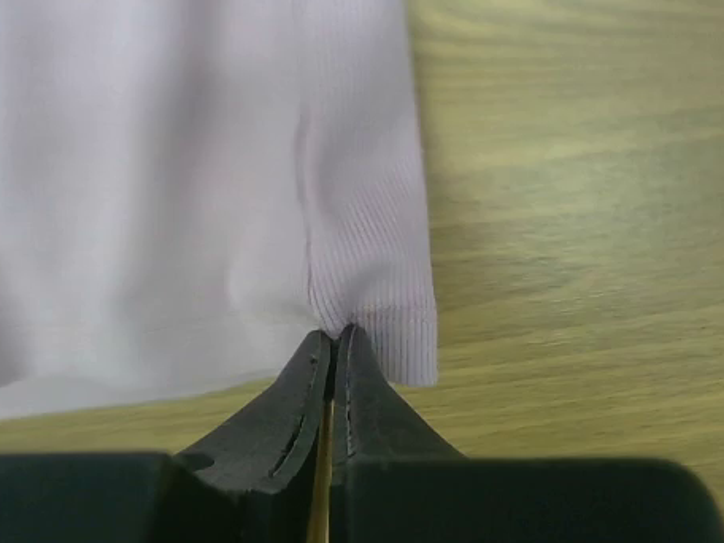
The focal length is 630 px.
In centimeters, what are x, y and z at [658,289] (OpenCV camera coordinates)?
(8.1, 0.5, 17.2)

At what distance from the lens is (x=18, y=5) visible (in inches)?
5.95

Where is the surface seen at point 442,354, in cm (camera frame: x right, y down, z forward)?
(2.3, 2.4, 18.2)

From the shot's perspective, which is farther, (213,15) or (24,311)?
(24,311)

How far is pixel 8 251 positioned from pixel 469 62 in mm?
135

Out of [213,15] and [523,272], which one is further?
[523,272]

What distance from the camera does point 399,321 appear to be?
0.536 feet

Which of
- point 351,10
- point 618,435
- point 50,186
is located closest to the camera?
point 351,10

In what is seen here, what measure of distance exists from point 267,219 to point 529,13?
83 mm

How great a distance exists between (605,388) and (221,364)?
113mm

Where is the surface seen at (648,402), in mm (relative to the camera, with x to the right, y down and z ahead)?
(85, 39, 185)

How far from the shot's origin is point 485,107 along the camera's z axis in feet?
0.51

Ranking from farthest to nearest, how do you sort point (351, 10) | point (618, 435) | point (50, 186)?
point (618, 435), point (50, 186), point (351, 10)

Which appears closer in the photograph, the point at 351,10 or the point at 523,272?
the point at 351,10

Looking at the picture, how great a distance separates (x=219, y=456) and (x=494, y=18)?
0.12 metres

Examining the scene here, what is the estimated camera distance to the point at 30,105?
0.16 metres

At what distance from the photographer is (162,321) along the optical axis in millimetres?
179

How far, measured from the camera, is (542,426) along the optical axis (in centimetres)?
18.9

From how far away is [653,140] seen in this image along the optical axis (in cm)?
15.8

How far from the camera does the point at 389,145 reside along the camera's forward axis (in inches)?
6.18

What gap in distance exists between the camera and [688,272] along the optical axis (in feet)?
0.56

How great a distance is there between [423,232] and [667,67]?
7.2 cm

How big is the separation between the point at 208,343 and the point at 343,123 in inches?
2.94
